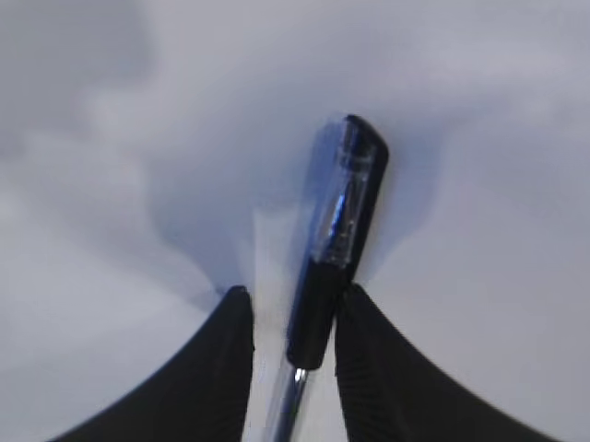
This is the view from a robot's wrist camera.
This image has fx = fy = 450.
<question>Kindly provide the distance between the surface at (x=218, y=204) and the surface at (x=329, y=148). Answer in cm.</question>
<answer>3.2 centimetres</answer>
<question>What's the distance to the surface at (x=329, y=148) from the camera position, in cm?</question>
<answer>11.3 centimetres</answer>
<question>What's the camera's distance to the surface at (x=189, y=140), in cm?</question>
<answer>11.1 centimetres</answer>
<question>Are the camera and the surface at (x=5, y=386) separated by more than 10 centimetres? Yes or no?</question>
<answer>Yes</answer>
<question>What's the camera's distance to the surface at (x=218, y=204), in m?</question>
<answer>0.116 metres</answer>
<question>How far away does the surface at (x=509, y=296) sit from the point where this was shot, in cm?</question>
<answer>13.0 centimetres</answer>
